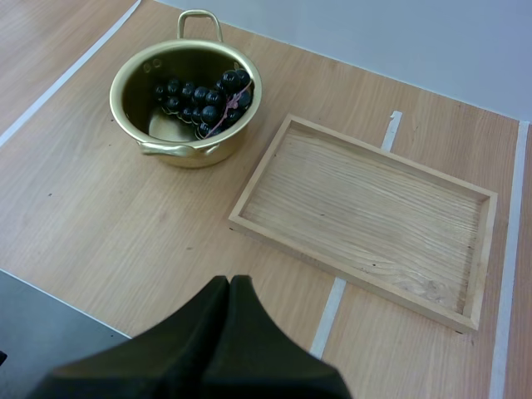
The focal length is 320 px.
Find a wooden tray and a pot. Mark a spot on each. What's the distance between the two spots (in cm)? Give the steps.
Wooden tray: at (385, 222), depth ~ 35.7 cm
Pot: at (196, 60), depth ~ 40.5 cm
Gap across the image ~ 29.9 cm
Depth gap = 40.5 - 35.7 = 4.8 cm
Distance = sqrt(gap across the image**2 + depth gap**2) = sqrt(29.9**2 + 4.8**2) = 30.3 cm
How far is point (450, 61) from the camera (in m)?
0.41
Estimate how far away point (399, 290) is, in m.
0.31
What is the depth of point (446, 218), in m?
0.36
